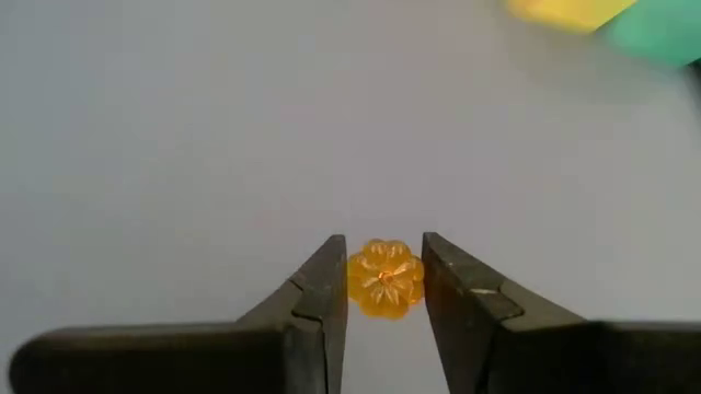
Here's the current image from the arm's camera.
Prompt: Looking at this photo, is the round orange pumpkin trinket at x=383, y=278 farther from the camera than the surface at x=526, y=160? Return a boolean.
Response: False

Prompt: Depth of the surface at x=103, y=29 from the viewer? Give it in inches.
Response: About 7.1 in.

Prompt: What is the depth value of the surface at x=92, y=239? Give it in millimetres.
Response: About 138 mm.

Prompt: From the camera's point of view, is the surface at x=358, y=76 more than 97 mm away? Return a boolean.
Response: True

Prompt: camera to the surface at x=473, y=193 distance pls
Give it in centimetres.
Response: About 21.1 cm.

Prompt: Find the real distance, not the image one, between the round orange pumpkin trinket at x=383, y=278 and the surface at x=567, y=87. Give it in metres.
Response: About 0.285 m.

